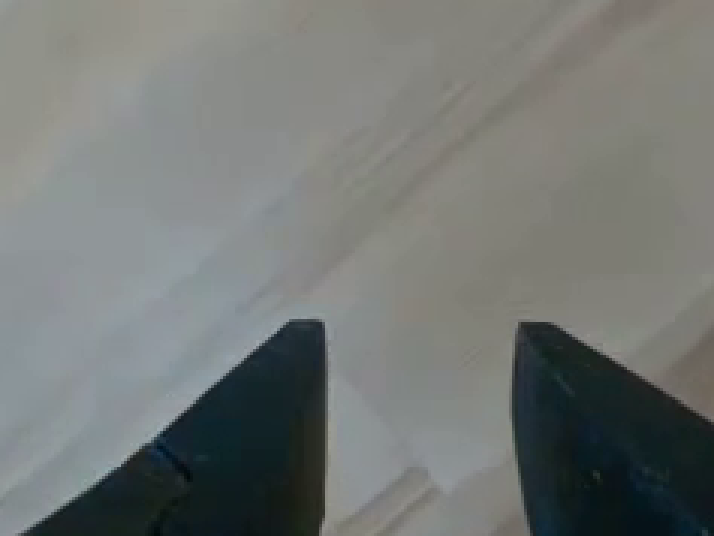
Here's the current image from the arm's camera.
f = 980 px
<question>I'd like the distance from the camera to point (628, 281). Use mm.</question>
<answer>around 248 mm</answer>
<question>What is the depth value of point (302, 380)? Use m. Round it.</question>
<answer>around 0.09 m</answer>
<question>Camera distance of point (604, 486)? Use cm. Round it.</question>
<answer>around 8 cm</answer>
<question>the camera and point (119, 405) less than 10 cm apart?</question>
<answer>no</answer>
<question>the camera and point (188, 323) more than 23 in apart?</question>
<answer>no</answer>
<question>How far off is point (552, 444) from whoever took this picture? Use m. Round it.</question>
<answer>around 0.09 m</answer>
